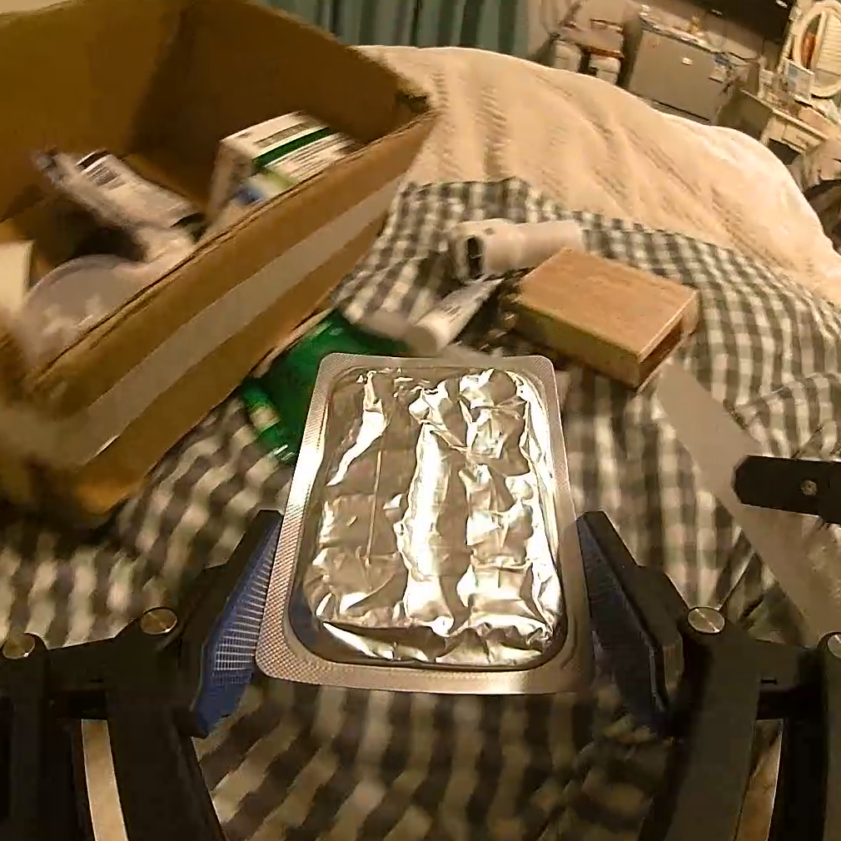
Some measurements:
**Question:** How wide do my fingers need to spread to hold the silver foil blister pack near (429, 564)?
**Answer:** Around 67 mm

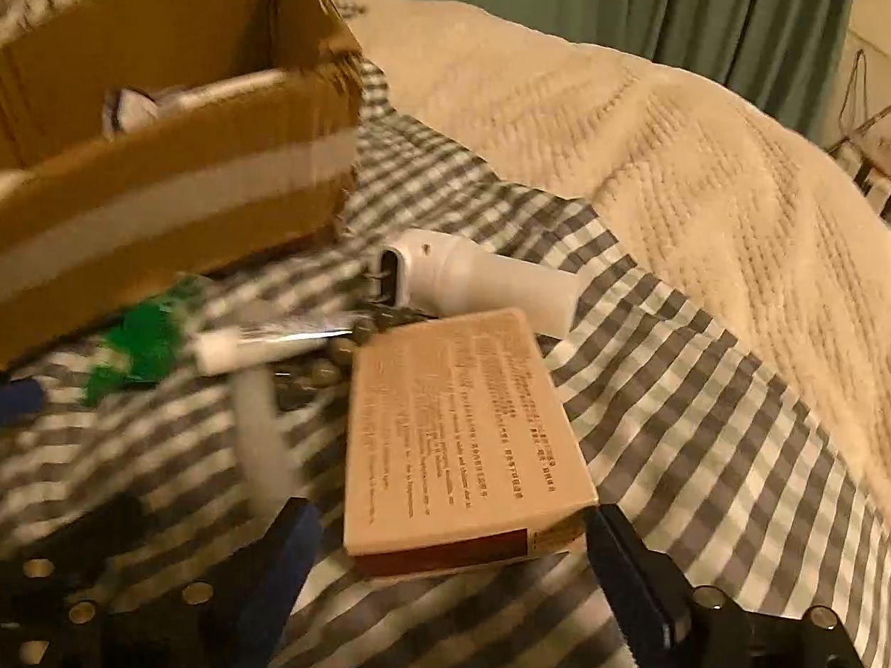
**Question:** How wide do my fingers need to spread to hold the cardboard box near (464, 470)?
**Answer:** Around 73 mm

